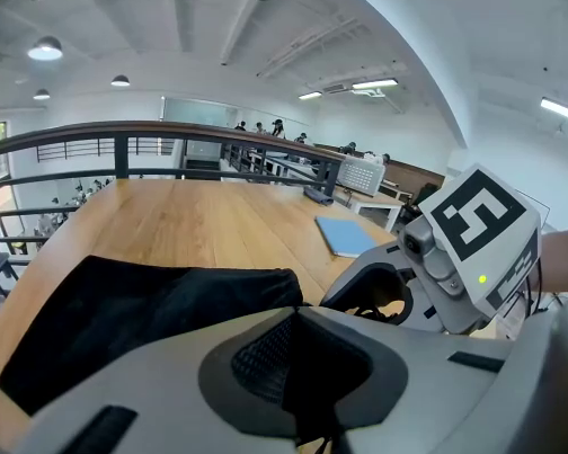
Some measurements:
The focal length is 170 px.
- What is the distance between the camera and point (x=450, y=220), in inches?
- 4 in
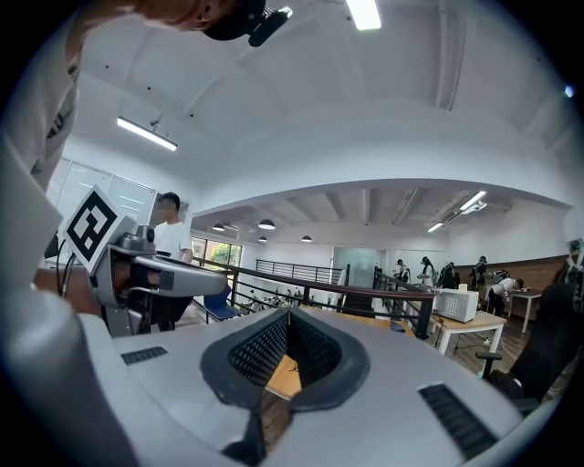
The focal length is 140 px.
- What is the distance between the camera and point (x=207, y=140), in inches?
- 98 in
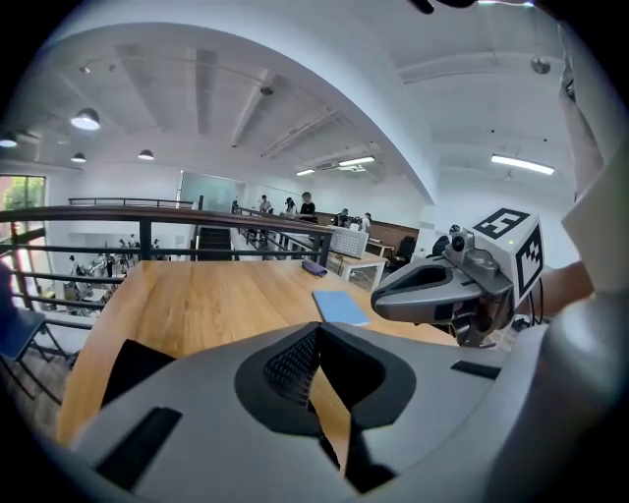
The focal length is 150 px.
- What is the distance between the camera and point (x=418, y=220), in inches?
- 141 in
